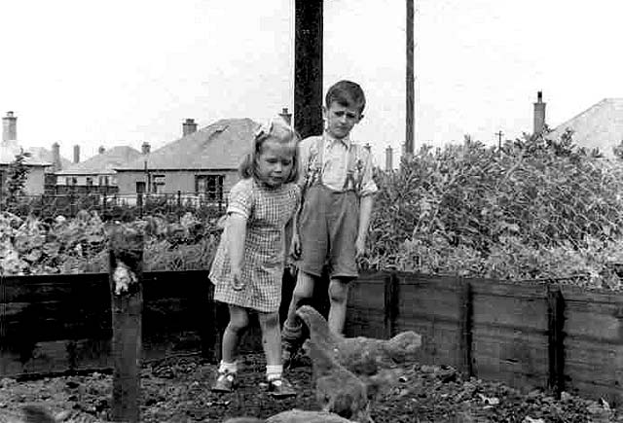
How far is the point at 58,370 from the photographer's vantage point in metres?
6.21

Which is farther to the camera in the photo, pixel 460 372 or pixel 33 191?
pixel 33 191

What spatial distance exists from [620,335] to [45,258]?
412 centimetres

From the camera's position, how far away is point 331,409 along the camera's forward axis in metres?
3.69

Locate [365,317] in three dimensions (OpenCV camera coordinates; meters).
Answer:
(0.35, 0.68, 6.82)

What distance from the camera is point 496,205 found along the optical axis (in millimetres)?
7887

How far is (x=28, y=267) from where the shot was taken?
729 centimetres

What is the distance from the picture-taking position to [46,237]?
26.0 feet

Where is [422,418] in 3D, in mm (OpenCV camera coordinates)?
(543, 1010, 5172)

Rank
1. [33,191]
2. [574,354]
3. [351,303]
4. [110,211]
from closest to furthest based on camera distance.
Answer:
[574,354], [351,303], [110,211], [33,191]

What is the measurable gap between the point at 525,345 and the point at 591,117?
33.5 metres

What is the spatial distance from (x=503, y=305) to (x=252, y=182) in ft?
5.22

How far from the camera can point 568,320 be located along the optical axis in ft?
18.3

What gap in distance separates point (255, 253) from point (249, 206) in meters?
0.29

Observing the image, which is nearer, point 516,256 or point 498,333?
point 498,333

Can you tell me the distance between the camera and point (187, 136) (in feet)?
206

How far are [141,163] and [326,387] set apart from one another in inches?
2424

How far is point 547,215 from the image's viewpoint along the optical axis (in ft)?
26.7

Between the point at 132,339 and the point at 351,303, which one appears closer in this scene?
the point at 132,339

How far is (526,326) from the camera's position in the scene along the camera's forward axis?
229 inches

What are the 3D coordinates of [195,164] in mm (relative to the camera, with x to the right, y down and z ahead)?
(-6331, -2543, 57781)

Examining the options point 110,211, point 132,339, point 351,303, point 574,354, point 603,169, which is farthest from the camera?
point 110,211

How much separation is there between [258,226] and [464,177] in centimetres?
297
